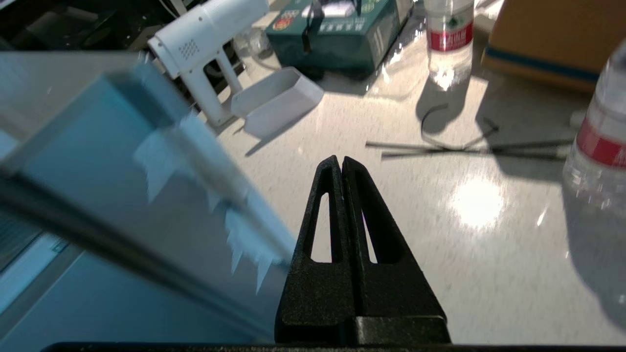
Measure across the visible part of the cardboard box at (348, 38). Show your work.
Actual size ≈ 25.7 cm
Opposite edges: (268, 38), (395, 38)
Size in the image = 395 - 268 = 127 px
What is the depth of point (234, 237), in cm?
19.7
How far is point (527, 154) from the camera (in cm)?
41.1
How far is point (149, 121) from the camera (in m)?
0.14
